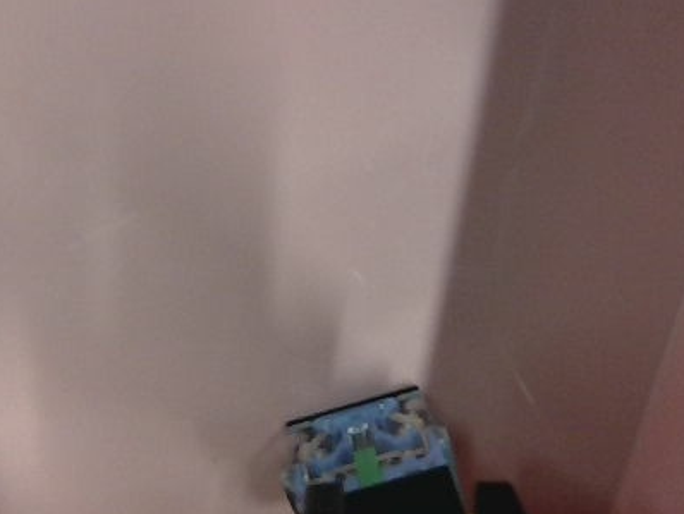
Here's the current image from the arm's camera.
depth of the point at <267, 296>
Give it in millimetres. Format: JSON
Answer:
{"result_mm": 165}
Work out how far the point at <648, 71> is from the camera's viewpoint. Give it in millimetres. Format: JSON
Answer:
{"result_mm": 154}
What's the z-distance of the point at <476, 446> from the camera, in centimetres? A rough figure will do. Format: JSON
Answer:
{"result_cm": 20}
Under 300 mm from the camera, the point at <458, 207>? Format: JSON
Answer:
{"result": true}
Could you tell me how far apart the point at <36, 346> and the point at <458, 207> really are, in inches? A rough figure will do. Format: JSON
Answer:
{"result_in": 4}
